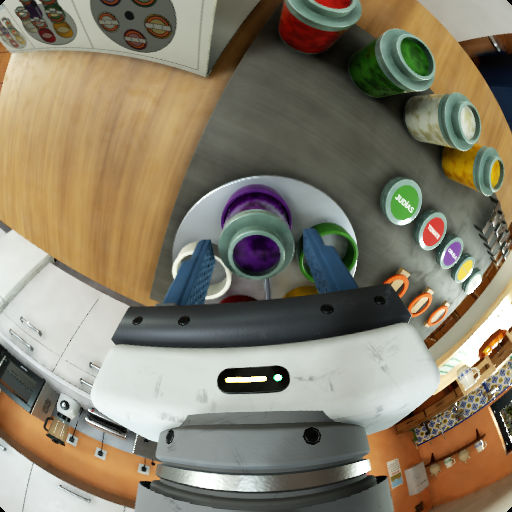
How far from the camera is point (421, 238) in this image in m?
0.23

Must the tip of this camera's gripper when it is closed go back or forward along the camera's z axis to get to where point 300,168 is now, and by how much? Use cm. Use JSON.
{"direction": "forward", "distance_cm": 4.0}

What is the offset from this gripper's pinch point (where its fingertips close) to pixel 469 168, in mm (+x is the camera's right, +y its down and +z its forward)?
(229, -86, -27)

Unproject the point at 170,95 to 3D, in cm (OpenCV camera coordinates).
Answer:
(-8.9, -16.8, 17.0)

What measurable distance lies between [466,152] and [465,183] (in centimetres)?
3.8

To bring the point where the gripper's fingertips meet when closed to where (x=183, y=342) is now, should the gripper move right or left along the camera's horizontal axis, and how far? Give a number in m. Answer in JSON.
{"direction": "left", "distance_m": 0.025}

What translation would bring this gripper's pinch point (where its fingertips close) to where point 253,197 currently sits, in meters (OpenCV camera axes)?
(-0.004, -0.042, 0.016)

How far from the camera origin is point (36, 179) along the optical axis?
0.20m

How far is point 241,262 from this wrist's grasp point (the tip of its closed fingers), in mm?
18

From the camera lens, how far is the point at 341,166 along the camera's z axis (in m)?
0.20

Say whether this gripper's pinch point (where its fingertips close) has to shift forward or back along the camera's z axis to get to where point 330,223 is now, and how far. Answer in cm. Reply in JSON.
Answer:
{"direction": "forward", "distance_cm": 5.5}

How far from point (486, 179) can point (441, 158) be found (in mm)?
71

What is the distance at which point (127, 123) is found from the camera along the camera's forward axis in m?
0.18

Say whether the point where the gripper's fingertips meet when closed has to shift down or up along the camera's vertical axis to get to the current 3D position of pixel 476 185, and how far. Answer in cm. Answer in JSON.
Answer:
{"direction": "up", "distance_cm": 6.9}

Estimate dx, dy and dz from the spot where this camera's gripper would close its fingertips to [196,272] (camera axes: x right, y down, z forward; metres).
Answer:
(-0.036, 0.018, -0.041)

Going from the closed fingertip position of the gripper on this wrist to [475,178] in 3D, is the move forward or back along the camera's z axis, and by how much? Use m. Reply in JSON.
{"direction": "back", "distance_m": 0.030}

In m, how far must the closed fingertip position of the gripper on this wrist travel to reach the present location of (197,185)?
0.10

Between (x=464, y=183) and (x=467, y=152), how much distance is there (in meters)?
0.04

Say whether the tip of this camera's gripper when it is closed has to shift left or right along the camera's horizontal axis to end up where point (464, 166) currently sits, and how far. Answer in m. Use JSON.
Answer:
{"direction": "right", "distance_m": 0.229}

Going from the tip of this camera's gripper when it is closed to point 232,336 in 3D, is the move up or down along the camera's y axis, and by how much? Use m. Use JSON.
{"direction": "down", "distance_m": 0.034}
